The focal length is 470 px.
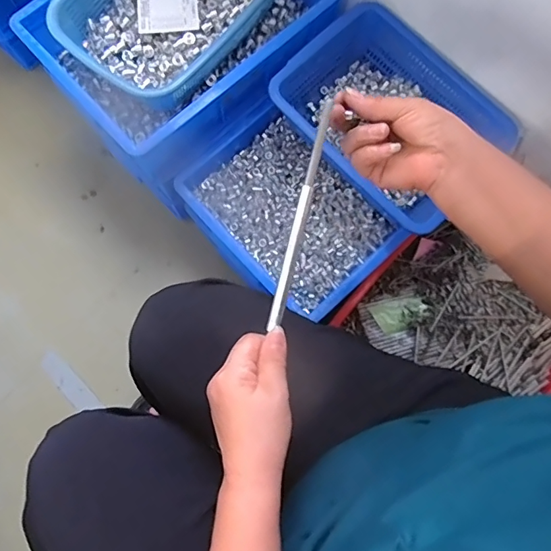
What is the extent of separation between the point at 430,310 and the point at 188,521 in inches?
19.33

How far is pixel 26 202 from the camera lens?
90.1 cm

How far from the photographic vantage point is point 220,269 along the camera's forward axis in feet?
3.004

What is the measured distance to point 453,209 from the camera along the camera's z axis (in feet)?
1.362

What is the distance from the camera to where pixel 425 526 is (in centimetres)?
23.1

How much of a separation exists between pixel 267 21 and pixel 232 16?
0.231 ft

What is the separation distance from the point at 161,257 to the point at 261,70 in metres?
0.405

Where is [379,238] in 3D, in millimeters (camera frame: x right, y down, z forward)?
(158, -58, 737)

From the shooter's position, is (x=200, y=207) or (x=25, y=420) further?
(x=25, y=420)

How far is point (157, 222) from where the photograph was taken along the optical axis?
93.6 cm

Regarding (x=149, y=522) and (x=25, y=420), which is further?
(x=25, y=420)

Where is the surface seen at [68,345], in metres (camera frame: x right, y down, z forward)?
(-0.388, 0.129, 0.861)

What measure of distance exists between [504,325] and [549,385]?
4.06 inches

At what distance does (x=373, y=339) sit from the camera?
0.776 m

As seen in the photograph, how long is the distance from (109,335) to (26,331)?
16.3cm

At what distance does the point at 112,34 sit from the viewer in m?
0.687

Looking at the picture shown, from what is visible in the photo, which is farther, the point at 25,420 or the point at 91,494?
the point at 25,420

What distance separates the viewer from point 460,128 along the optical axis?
408 mm

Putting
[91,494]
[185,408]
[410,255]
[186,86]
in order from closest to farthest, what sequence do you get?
[91,494] → [185,408] → [186,86] → [410,255]

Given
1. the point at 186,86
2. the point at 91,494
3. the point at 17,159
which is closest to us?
the point at 91,494

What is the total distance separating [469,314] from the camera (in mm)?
746

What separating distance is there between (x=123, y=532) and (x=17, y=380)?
22.30 inches

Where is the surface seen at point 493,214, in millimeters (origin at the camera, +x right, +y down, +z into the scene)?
(178, -51, 400)
